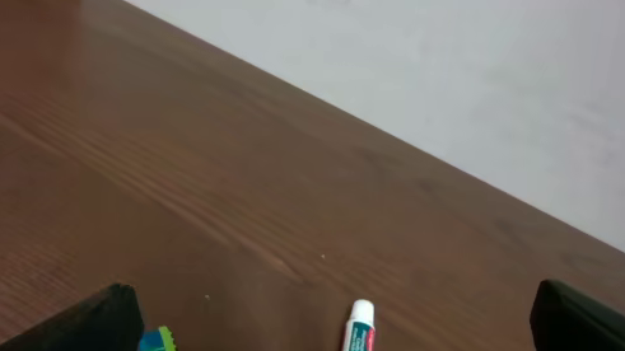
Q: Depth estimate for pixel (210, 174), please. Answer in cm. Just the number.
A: 39.5
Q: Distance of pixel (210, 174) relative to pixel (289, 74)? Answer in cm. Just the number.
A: 28.6
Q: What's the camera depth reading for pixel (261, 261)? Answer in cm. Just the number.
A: 33.4
